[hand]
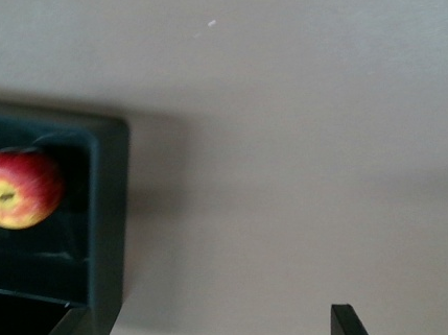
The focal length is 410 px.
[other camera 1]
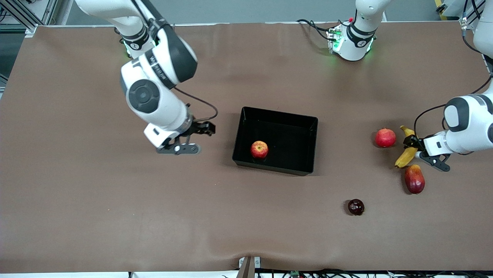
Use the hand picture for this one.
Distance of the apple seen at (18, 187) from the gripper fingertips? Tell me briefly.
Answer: Around 273 mm, I'd say.
